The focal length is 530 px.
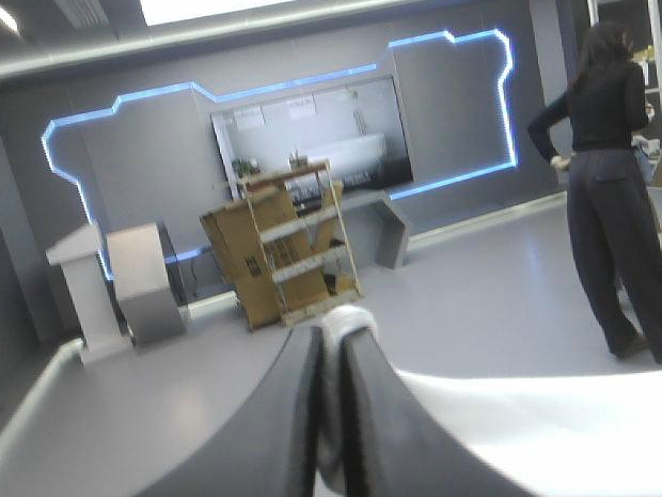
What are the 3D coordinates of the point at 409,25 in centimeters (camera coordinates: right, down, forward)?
(87.4, -249.3, 581.0)

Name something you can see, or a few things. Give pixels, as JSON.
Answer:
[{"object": "T-shirt", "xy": [525, 432]}]

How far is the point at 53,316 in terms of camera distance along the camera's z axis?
5.24m

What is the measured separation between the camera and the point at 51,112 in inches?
194.49

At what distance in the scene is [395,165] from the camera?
18.922 feet

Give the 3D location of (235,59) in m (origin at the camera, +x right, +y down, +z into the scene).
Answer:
(-0.980, -1.943, 5.349)

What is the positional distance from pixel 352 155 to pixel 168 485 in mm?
5670

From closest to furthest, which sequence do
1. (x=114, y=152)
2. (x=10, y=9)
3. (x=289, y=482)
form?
(x=289, y=482) → (x=10, y=9) → (x=114, y=152)

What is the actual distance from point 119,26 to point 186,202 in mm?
1675

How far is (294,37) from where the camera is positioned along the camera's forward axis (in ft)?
18.06

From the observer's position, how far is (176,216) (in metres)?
5.16

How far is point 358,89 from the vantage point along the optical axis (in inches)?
222.53

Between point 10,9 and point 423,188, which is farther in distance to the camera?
point 423,188

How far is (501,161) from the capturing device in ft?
20.05

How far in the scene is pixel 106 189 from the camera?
4988 mm

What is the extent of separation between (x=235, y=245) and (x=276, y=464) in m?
4.27

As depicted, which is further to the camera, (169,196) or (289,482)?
(169,196)

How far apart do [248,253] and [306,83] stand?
7.267 ft
